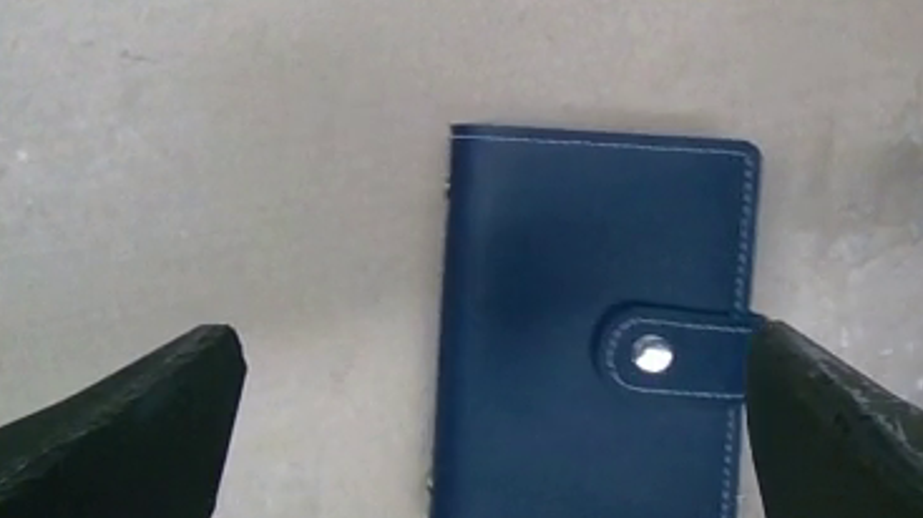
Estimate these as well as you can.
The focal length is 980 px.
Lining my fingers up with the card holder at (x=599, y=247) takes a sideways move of 2 centimetres to the right.
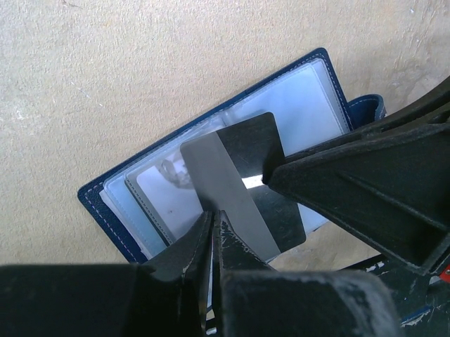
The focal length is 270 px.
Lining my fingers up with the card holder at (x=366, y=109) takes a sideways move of 10 centimetres to the right.
